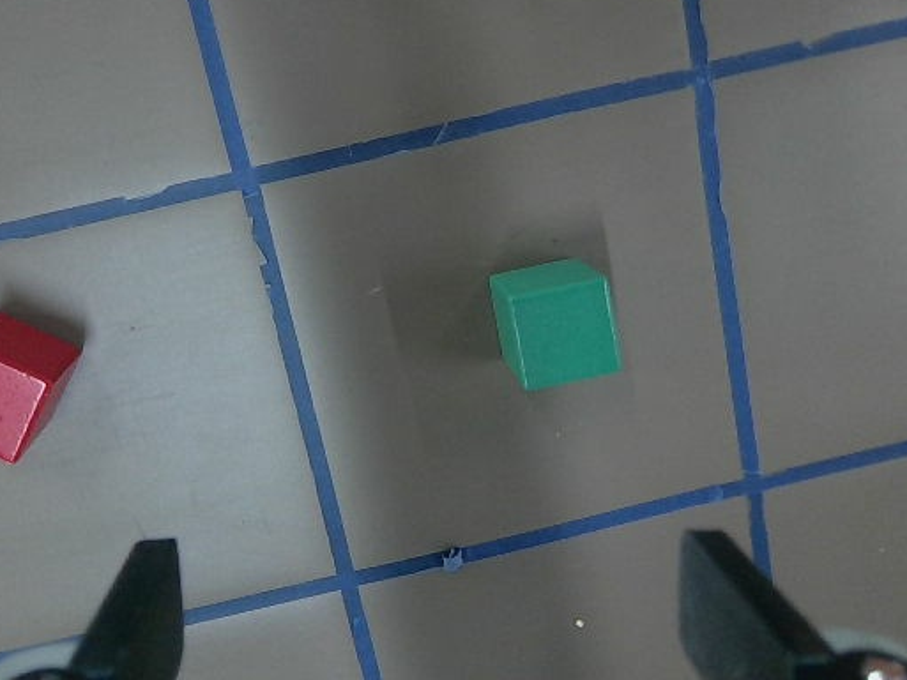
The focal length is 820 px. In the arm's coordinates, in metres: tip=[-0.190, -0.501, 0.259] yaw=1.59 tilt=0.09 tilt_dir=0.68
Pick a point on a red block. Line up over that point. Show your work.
Red block: at (4, 378)
Where the gripper would land: (357, 271)
Offset right in the picture ~ -0.170 m
Offset up in the picture ~ -0.037 m
Picture right, in the arm's axes = (cos(yaw), sin(yaw)) = (cos(1.59), sin(1.59)) = (-0.019, 1.000)
Picture up, in the arm's axes = (-sin(yaw), cos(yaw)) = (-1.000, -0.019)
Move = offset right * picture right + offset up * picture up = -0.170 * (-0.019, 1.000) + (-0.037) * (-1.000, -0.019) = (0.040, -0.169) m
New position = tip + move = (-0.190, -0.501) + (0.040, -0.169) = (-0.150, -0.670) m
Length of the move = sqrt(0.040**2 + (-0.169)**2) = 0.174 m
Lined up before the move (within 0.02 m)? 0.174 >= 0.02, so no
